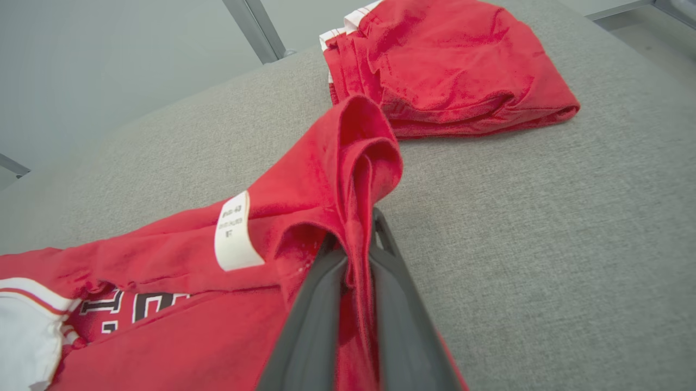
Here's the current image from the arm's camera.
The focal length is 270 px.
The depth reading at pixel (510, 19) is 0.200 m.
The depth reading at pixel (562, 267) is 0.135 m.
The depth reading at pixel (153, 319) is 0.171 m.
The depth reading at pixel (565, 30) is 0.235 m.
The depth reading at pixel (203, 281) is 0.162 m.
